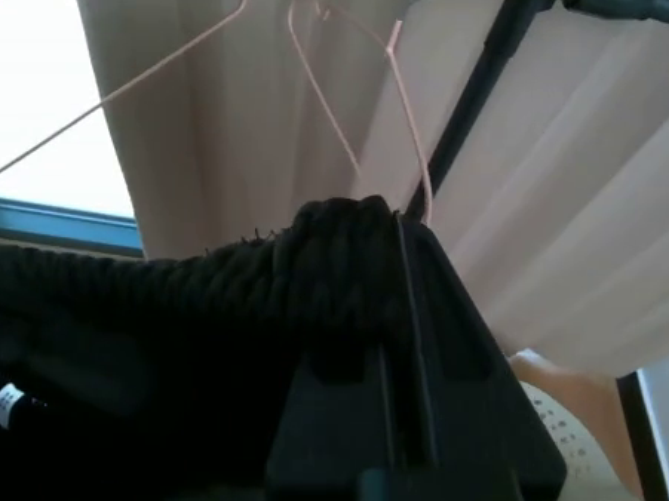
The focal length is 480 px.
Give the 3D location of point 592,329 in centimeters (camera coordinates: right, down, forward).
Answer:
(64.6, 19.8, 117.7)

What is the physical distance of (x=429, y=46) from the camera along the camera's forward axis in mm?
588

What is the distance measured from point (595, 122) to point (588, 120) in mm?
11

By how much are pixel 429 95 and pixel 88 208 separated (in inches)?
44.57

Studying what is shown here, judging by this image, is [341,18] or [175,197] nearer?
[341,18]

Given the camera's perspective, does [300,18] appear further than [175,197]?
No

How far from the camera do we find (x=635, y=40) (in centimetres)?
52.6

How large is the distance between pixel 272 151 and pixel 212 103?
131mm

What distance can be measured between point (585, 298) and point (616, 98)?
577 millimetres

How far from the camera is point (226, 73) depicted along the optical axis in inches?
25.14

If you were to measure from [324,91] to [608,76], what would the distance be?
0.36m

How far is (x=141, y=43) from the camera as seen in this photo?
2.097 ft

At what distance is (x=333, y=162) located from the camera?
77.1cm

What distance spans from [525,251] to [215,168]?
1.925ft

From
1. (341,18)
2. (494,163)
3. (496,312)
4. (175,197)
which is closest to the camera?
(341,18)

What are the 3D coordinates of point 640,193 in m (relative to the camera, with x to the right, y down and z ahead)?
(0.484, -0.091, 0.742)

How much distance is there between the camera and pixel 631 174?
704 millimetres

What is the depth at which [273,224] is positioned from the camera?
38.67 inches

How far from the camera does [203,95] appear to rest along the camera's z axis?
2.330ft

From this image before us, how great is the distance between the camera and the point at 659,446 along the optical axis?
121.0 centimetres

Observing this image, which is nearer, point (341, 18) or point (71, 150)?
point (341, 18)

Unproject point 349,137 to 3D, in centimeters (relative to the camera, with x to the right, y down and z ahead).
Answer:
(2.1, -16.7, 70.6)

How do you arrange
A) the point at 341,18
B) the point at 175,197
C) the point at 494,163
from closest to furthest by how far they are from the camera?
the point at 341,18, the point at 494,163, the point at 175,197
